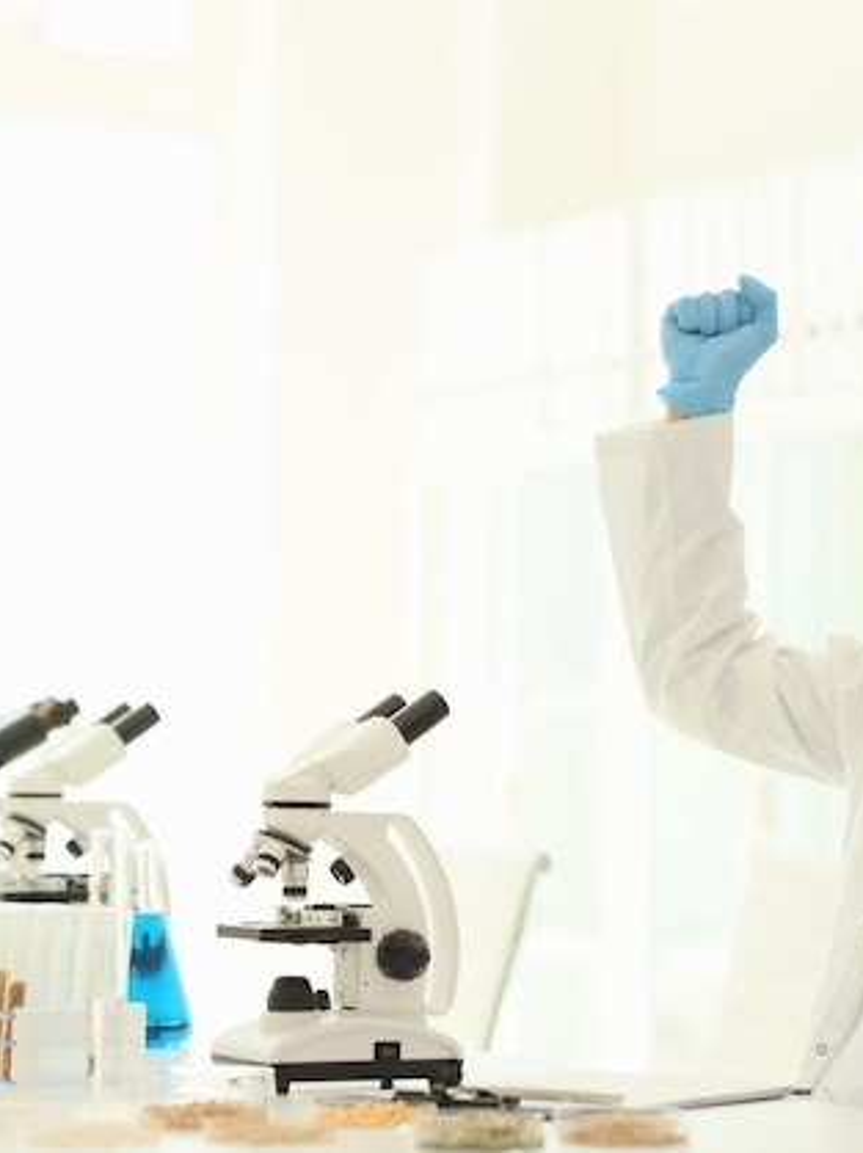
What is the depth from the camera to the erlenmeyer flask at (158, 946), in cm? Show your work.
Edges: (138, 846), (175, 1047)
True size across the view ≈ 19.9 cm
Apparent size = √((175 − 138)² + (1047 − 846)²) = 204 px
Focal length ≈ 2470 px
Depth = focal length × true size ÷ apparent size = 2470 × 19.9 ÷ 204 = 240.9 cm
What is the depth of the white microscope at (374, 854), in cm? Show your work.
Edges: (376, 704), (386, 1089)
True size across the view ≈ 32.8 cm
Apparent size = √((386 − 376)² + (1089 − 704)²) = 385 px
Depth = focal length × true size ÷ apparent size = 2470 × 32.8 ÷ 385 = 210.4 cm
